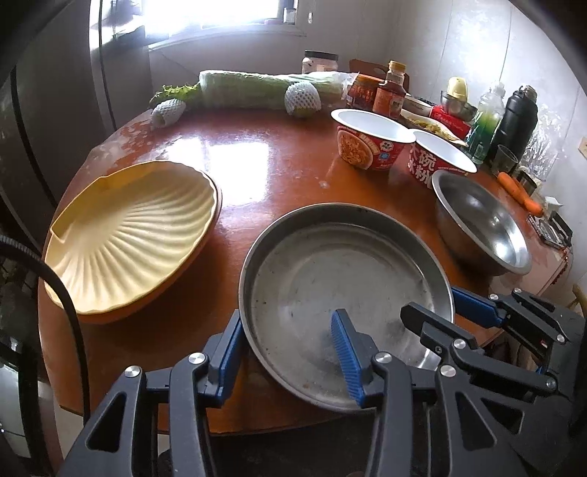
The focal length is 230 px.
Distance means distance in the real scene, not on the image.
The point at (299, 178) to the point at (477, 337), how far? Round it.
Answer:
approximately 0.23 metres
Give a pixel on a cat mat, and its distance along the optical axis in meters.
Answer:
cat mat not found
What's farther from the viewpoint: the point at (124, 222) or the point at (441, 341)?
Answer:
the point at (124, 222)
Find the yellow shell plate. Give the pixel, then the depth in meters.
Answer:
(128, 239), 0.14 metres
